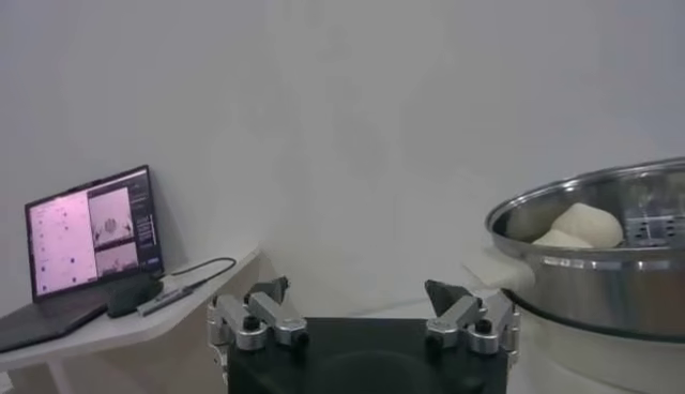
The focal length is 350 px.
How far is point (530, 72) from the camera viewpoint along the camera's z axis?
661 millimetres

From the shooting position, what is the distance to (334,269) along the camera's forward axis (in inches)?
30.71

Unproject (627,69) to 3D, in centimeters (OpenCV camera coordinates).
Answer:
(50.7, -23.7, 62.2)

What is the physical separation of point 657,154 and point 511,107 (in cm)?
26.7

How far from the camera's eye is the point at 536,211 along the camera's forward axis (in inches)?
18.73

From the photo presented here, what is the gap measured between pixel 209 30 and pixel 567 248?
81.9 cm

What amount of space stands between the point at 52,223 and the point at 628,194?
3.856ft

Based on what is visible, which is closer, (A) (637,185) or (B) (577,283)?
(B) (577,283)

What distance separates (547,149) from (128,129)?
36.82 inches

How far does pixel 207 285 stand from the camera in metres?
0.583

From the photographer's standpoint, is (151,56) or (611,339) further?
(151,56)

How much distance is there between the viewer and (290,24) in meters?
0.752

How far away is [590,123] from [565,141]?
2.00 inches

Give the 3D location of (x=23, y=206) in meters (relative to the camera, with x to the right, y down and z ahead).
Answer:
(-0.860, 0.009, 0.942)

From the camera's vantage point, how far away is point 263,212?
2.635 ft

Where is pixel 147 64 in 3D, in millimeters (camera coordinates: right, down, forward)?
(-463, -327, 831)

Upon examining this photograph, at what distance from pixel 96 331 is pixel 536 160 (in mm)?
801

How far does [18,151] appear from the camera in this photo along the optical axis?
0.928 m

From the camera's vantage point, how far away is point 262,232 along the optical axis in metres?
0.808

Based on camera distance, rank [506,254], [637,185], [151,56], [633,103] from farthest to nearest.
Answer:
[151,56]
[633,103]
[637,185]
[506,254]

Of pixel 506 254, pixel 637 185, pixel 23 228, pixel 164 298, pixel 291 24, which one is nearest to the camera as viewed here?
pixel 506 254

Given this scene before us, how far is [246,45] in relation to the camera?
2.548 ft
